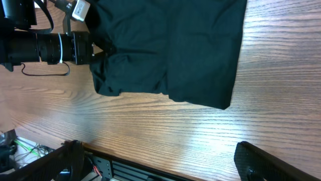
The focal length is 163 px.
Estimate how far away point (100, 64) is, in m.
0.426
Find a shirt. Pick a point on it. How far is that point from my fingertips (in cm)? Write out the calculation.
Where the fingertips would meet: pixel (158, 150), depth ≈ 9.5 cm
Shirt: pixel (170, 46), depth ≈ 32.8 cm
Ahead = object depth − fingertip depth = 32.8 − 9.5 = 23.3 cm
Right of the fingertips ≈ 2.4 cm
Down from the fingertips ≈ -12.3 cm
Straight-line distance = √(ahead² + right² + down²) = √(23.3² + 2.4² + (-12.3)²) = 26.5 cm
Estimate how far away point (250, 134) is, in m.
0.320
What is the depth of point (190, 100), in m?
0.332
